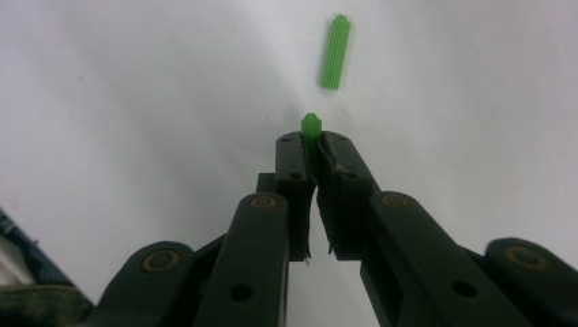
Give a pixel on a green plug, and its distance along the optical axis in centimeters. (311, 126), 10 cm
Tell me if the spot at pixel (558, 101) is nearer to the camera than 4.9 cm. No
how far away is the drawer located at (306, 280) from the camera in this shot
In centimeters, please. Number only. Not in this picture
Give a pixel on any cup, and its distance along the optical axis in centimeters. Not found
